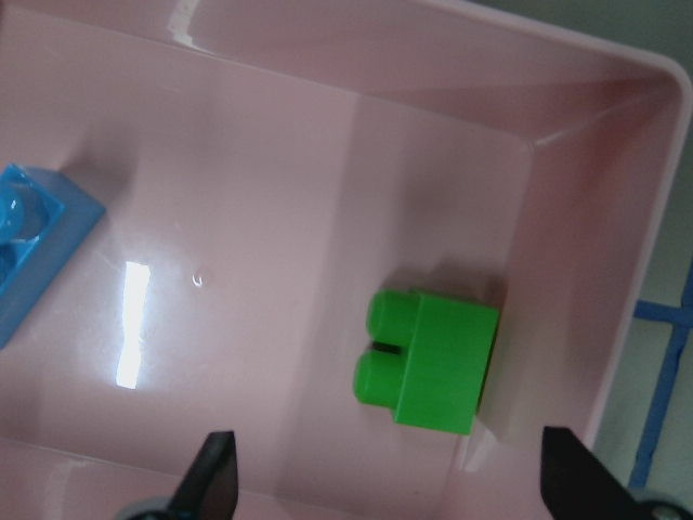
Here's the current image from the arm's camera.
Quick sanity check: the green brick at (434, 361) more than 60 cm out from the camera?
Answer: no
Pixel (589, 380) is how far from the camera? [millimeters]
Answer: around 177 mm
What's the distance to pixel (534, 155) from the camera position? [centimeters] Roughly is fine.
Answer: around 26 cm
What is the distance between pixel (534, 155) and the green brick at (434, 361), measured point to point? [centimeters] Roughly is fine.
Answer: around 12 cm
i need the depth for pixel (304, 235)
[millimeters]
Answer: around 261 mm
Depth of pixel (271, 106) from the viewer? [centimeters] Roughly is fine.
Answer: around 25 cm
